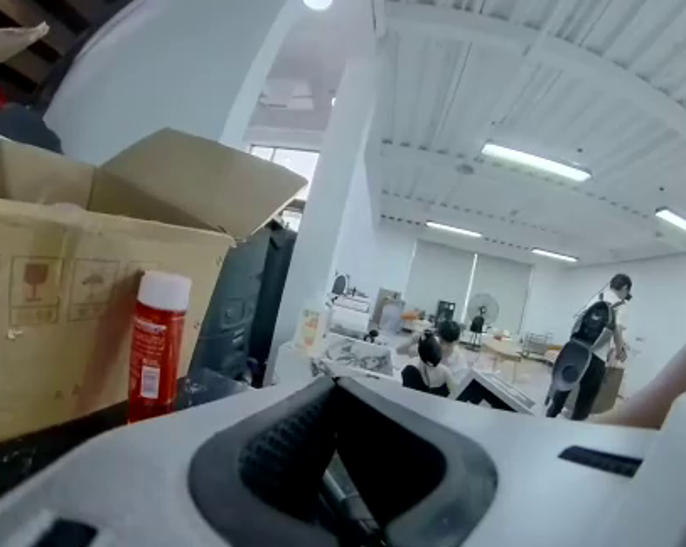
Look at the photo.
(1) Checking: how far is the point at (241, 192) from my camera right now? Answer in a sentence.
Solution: The z-distance from the camera to the point at (241, 192) is 50 centimetres.
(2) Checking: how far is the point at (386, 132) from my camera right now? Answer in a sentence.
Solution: The z-distance from the camera to the point at (386, 132) is 283 centimetres.
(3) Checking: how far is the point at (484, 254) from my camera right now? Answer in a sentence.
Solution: The z-distance from the camera to the point at (484, 254) is 528 centimetres.
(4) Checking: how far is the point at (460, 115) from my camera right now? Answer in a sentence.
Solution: The z-distance from the camera to the point at (460, 115) is 216 centimetres.
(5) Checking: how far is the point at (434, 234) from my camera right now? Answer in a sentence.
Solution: The z-distance from the camera to the point at (434, 234) is 537 centimetres.
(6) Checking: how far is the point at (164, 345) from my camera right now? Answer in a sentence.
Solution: The z-distance from the camera to the point at (164, 345) is 24 centimetres.
